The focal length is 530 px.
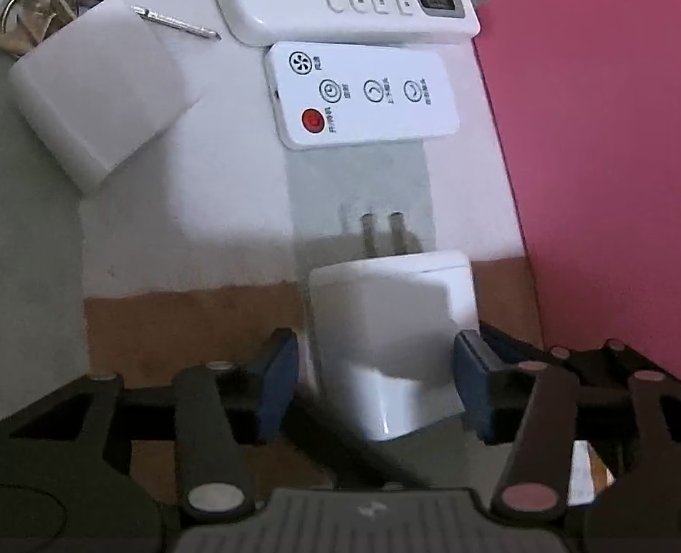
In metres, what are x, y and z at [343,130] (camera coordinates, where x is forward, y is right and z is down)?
(0.186, 0.001, -0.051)

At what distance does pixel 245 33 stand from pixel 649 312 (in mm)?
184

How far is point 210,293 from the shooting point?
16.1 centimetres

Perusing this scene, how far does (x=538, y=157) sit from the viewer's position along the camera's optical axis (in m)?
0.224

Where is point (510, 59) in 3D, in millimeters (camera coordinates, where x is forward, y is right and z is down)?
(225, 77, -98)

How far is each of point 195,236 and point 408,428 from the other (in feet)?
0.285

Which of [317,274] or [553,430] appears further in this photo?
[317,274]

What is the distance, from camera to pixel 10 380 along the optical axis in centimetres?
12.5

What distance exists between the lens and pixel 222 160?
0.167 meters

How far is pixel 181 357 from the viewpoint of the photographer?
0.506ft

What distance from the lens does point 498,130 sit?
240 mm

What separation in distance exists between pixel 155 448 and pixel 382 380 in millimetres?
69

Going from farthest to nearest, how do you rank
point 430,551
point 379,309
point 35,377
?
point 379,309, point 35,377, point 430,551

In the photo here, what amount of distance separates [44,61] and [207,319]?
0.088 meters

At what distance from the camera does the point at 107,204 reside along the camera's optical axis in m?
0.146

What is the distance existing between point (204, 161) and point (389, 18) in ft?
0.307

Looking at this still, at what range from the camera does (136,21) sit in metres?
0.130

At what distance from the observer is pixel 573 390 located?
92 mm

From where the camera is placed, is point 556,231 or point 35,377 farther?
point 556,231

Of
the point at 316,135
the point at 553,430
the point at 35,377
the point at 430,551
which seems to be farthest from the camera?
the point at 316,135

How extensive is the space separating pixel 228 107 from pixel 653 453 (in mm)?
155

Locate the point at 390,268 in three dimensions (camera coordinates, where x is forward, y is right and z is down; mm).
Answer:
(160, 15, -2)

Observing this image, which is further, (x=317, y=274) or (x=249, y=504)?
(x=317, y=274)
